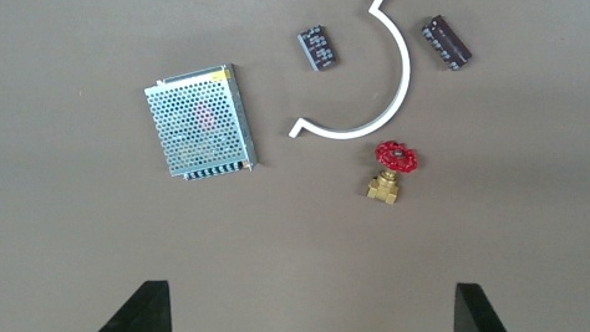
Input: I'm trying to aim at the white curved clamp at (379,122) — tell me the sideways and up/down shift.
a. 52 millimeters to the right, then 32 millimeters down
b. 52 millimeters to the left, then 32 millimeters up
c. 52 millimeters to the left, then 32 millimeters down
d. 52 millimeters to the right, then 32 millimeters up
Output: d.
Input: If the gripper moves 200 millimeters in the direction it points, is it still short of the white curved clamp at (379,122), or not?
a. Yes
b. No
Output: a.
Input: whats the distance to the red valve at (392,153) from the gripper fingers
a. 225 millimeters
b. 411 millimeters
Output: b.
